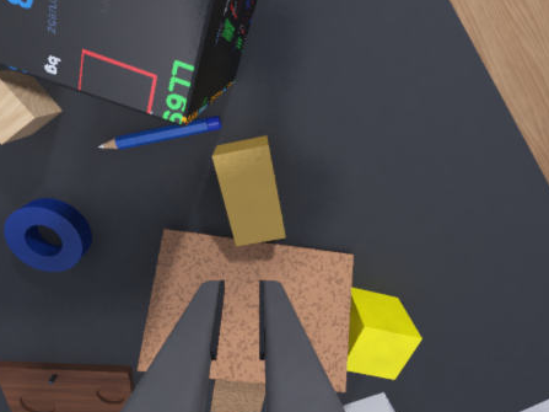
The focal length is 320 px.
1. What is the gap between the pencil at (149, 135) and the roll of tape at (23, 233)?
0.07 m
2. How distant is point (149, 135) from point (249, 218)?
0.10 m
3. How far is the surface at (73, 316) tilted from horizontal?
0 deg
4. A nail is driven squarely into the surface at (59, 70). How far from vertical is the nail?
0 deg
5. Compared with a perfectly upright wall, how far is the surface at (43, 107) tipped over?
0 deg
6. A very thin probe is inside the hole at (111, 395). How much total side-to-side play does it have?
0.03 m
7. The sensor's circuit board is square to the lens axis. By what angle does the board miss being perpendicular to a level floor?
66 deg
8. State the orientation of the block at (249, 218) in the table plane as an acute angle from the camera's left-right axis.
80 deg
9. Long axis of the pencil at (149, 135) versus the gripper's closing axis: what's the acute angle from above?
11 deg
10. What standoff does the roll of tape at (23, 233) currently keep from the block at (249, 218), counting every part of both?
0.13 m
